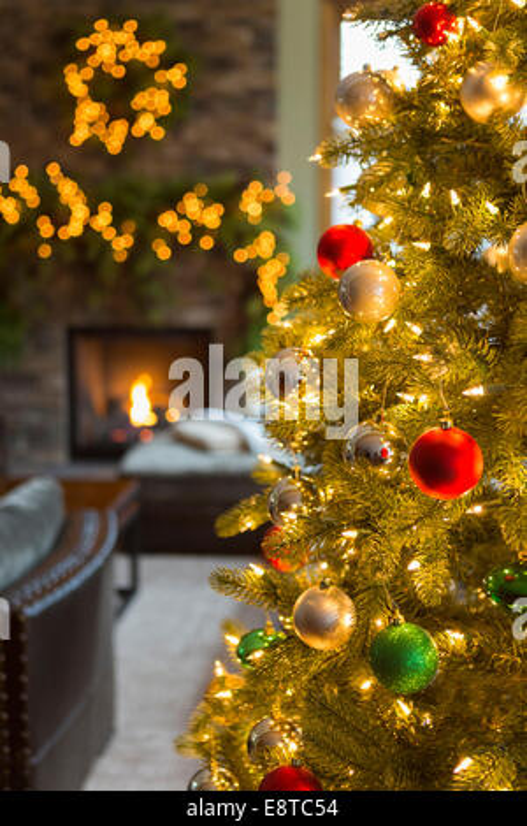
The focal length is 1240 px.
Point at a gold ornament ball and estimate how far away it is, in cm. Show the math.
Pixel: (324, 617)
Edges: (322, 587), (325, 649)
Size in pixels = √((325 - 322)² + (649 - 587)²) = 62 px
Physical size ≈ 7.1 cm
Depth = focal length · physical size / size in pixels = 1240 · 7.1 / 62 = 142.0 cm
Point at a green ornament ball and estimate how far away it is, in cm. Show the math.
Pixel: (404, 658)
Edges: (389, 626), (418, 689)
Size in pixels = √((418 - 389)² + (689 - 626)²) = 69 px
Physical size ≈ 7.8 cm
Depth = focal length · physical size / size in pixels = 1240 · 7.8 / 69 = 140.2 cm
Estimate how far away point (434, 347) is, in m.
1.47
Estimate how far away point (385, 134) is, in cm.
153.6
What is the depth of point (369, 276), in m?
1.43
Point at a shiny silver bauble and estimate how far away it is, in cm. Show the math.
Pixel: (369, 290)
Edges: (369, 259), (369, 322)
Size in pixels = 322 - 259 = 63 px
Physical size ≈ 7.3 cm
Depth = focal length · physical size / size in pixels = 1240 · 7.3 / 63 = 143.7 cm
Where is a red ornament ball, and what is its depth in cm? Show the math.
Pixel: (445, 463)
Edges: (410, 468), (482, 457)
Size in pixels = √((482 - 410)² + (468 - 457)²) = 73 px
Physical size ≈ 7.8 cm
Depth = focal length · physical size / size in pixels = 1240 · 7.8 / 73 = 132.5 cm
